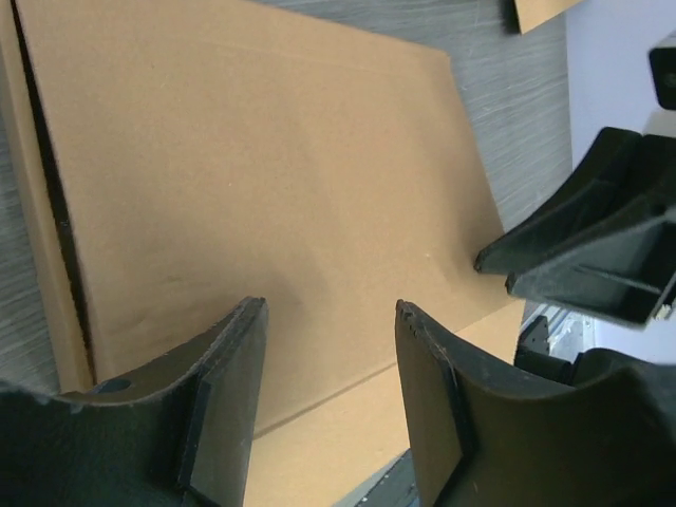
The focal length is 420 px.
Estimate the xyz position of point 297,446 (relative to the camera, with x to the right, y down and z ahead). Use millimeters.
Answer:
(-16, 72, 156)

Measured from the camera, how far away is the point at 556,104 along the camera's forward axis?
1.887 ft

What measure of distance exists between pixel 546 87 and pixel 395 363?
1.685 ft

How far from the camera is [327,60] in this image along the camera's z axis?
0.21 metres

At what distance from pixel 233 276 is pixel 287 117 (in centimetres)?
8.0

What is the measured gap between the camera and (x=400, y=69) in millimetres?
257

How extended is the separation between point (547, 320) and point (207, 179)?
0.59 meters

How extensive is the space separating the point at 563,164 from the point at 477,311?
1.561ft

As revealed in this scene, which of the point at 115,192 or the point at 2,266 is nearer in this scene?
the point at 115,192

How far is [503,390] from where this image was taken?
0.07 m

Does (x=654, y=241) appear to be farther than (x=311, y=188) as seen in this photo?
Yes

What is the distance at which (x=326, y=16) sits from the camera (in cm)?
29.5

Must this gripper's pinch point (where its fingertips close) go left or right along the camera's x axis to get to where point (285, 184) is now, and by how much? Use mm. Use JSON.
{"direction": "left", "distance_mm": 19}

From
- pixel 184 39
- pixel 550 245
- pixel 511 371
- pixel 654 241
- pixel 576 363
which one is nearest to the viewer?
pixel 511 371

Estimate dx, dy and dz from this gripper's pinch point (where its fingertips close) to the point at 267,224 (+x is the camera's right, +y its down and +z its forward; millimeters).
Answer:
(-25, -31, 17)

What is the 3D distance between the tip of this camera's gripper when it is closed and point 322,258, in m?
0.04

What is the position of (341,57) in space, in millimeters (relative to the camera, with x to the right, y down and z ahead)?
(1, -107, 223)

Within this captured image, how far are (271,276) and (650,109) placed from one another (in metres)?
0.67

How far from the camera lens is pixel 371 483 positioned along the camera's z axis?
37.9cm

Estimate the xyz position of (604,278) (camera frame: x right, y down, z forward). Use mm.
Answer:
(146, 12, 225)

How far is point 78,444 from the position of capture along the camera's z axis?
0.151ft

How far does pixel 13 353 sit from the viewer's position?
0.19 m

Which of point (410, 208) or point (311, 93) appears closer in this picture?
point (311, 93)

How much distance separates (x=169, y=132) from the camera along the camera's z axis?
0.489 ft

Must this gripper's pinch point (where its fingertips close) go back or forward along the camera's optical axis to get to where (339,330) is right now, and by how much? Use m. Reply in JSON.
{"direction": "forward", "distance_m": 0.028}

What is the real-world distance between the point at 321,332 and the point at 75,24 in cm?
14.1

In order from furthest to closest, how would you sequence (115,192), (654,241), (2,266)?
(654,241) → (2,266) → (115,192)
